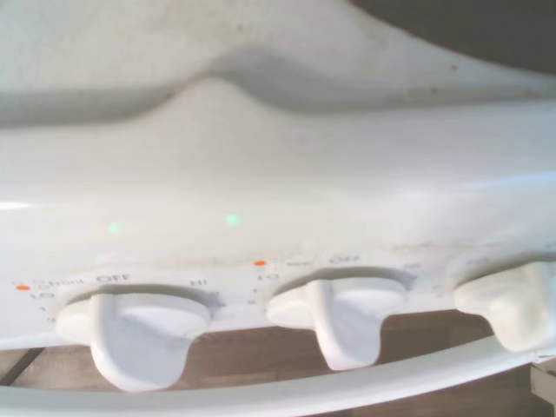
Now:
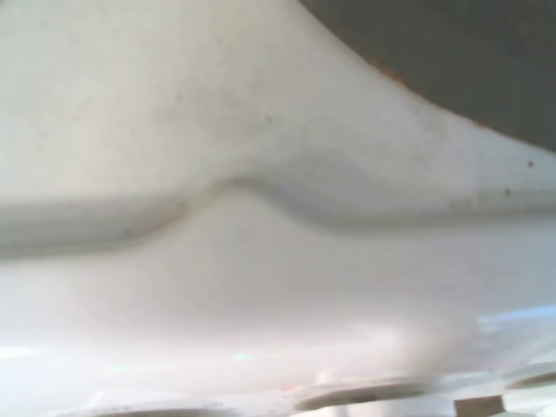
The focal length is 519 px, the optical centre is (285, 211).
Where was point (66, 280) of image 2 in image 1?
[78, 142]
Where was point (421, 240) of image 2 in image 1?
[358, 119]
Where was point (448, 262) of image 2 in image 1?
[379, 137]
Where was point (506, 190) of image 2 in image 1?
[433, 88]
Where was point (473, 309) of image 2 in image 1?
[400, 175]
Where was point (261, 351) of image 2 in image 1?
[232, 207]
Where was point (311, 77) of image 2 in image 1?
out of view
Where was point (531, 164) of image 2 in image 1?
[454, 68]
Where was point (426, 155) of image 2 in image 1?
[367, 58]
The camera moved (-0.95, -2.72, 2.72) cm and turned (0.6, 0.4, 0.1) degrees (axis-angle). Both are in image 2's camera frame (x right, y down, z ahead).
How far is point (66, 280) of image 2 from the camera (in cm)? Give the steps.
Same point in image 1: (78, 142)
Lens distortion: small
Without the rotation = (78, 142) rotated by (-0.6, -0.4, -0.1) degrees = (74, 148)
Shift in y = 148 − 280 = -132 px
Pixels from centre = 148 − 211 = -63 px
Depth = (focal length × move down − pixels from centre × move ahead) ÷ shift = (519 × (-2.72) − (-63) × 2.72) ÷ (-132) = (-1411.68 − (-171.36)) ÷ (-132) = -1240.32 ÷ (-132) = 9.4 cm
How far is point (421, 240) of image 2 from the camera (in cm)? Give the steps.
Same point in image 1: (358, 119)
Lens distortion: small
Without the rotation = (358, 119) rotated by (-0.6, -0.4, -0.1) degrees = (354, 125)
Shift in y = 125 − 240 = -115 px
Pixels from centre = 125 − 211 = -86 px
Depth = (focal length × move down − pixels from centre × move ahead) ÷ shift = (519 × (-2.72) − (-86) × 2.72) ÷ (-115) = (-1411.68 − (-233.92)) ÷ (-115) = -1177.76 ÷ (-115) = 10.2 cm
